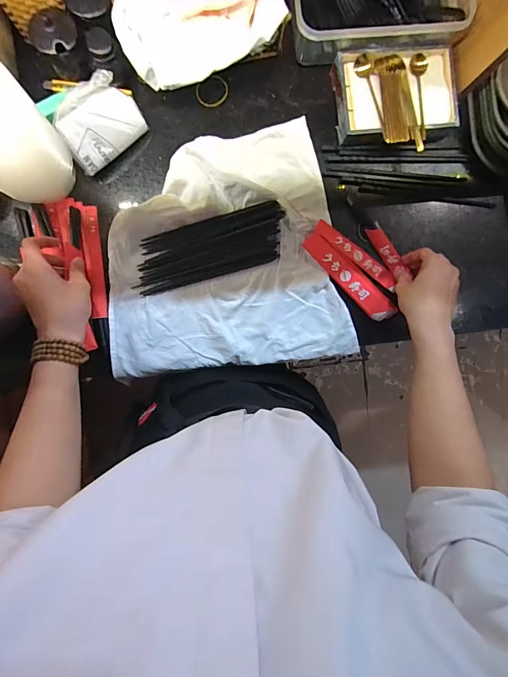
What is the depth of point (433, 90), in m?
0.515
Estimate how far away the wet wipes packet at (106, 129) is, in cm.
48.4
